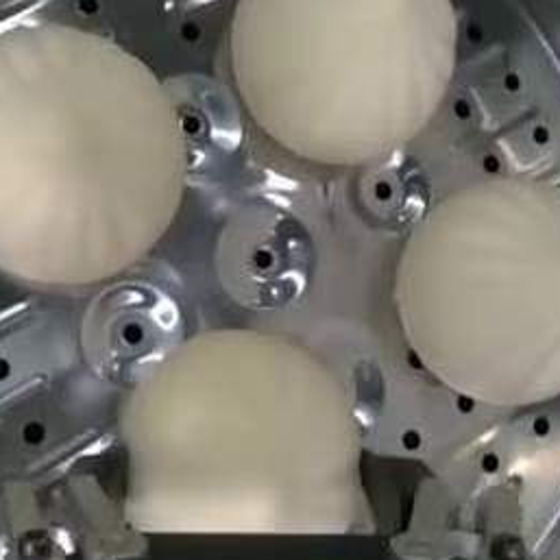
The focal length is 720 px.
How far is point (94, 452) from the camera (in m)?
0.23
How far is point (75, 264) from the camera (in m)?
0.21
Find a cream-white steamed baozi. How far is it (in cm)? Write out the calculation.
Location: (57, 144)
Edges: (56, 27), (56, 284)
Size in pixels = 284 - 27 = 257 px
Physical size ≈ 7.3 cm
Depth = focal length × physical size / size in pixels = 720 × 7.3 / 257 = 20.5 cm
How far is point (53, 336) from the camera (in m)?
0.23
